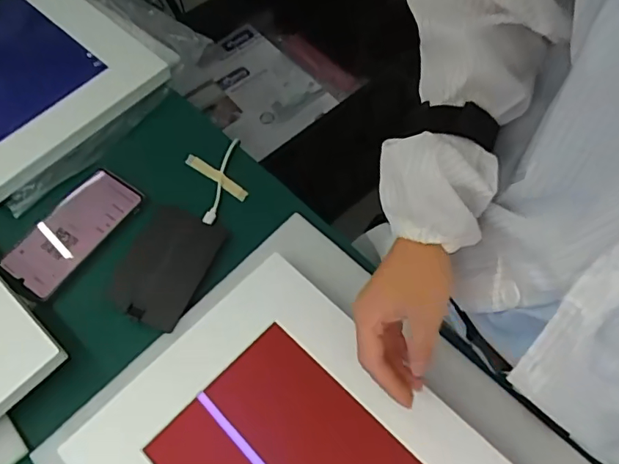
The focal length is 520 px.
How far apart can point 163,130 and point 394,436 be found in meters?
0.413

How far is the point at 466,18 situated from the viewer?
0.352 metres

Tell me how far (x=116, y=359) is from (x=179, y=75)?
37.5 centimetres

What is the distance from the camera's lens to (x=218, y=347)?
0.461 metres

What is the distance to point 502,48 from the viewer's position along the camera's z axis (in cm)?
35.6

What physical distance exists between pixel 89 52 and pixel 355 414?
506mm

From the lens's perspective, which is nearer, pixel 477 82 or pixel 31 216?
pixel 477 82

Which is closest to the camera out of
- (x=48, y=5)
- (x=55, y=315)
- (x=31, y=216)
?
(x=55, y=315)

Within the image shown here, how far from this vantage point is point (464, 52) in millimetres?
356

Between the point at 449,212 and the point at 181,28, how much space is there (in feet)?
1.583

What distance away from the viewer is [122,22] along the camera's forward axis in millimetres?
660

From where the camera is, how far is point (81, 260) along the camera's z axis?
52.5 cm

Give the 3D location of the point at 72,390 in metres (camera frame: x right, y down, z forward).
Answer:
(-0.213, 0.143, 0.466)

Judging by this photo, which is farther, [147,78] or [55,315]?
[147,78]

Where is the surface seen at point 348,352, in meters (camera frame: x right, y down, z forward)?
(0.035, 0.106, 0.459)

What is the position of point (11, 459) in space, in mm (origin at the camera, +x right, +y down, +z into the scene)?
(-252, 192, 435)

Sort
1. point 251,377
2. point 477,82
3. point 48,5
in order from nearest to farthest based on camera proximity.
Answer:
point 477,82, point 251,377, point 48,5

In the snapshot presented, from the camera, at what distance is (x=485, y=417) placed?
1.461ft

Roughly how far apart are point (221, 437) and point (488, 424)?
8.89 inches

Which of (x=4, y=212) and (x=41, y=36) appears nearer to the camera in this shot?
(x=4, y=212)

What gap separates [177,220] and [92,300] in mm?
116

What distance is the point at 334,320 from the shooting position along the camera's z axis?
47.4 centimetres

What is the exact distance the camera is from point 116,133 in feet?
1.934
